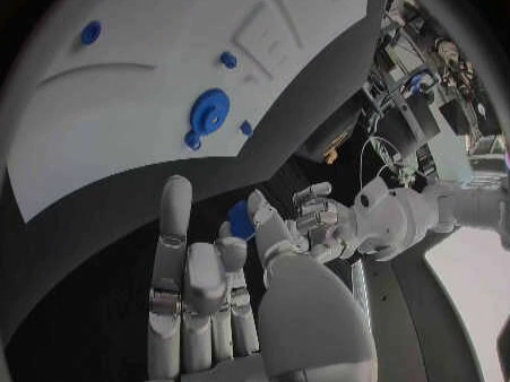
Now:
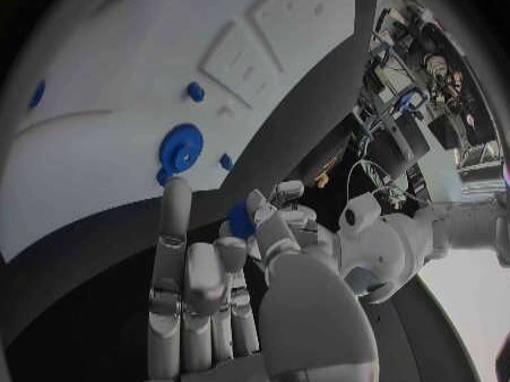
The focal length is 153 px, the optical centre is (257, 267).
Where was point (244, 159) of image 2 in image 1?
[262, 127]
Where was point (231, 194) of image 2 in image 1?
[246, 163]
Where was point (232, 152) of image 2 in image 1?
[252, 118]
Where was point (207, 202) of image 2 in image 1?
[226, 170]
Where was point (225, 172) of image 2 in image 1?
[244, 138]
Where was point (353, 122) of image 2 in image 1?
[363, 98]
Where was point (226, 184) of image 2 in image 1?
[244, 152]
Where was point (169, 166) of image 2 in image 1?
[198, 128]
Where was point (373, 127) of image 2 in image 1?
[384, 104]
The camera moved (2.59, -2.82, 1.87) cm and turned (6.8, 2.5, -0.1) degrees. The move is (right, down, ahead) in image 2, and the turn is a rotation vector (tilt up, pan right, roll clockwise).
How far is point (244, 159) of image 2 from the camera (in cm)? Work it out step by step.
In image 1: (262, 127)
Lens distortion: too large to triangulate
Depth by eye ≈ 32.2 cm
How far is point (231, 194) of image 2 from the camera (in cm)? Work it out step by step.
In image 1: (246, 163)
Lens distortion: too large to triangulate
Depth by eye ≈ 43.2 cm
